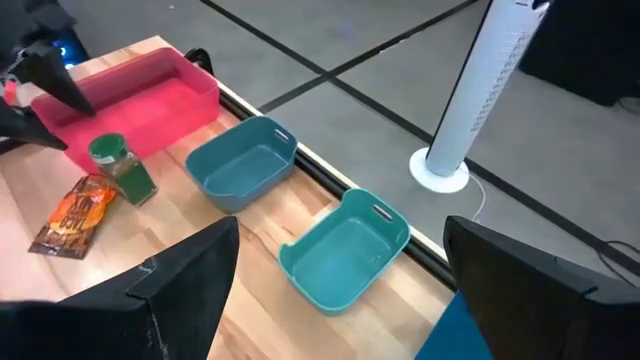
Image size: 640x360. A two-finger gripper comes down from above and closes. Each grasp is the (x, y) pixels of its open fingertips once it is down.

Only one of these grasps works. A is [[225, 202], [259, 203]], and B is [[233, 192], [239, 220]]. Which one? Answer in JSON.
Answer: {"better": "B", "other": "finger_hits_object"}

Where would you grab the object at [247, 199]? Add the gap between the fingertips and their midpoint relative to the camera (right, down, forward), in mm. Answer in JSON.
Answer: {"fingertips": [[247, 184], [260, 213]], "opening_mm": 57, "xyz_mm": [-94, 29, 475]}

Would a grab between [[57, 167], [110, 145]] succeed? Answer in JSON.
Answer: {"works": false, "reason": "slips"}

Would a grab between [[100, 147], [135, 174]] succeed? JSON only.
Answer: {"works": true}

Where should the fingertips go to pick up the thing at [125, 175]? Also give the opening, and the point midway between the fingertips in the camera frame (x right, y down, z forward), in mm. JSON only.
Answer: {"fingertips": [[91, 173], [141, 148]], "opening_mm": 68, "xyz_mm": [-270, -24, 435]}

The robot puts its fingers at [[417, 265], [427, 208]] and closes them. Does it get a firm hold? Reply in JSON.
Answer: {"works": false, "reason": "misses"}

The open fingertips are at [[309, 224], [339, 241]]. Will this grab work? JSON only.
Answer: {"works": true}

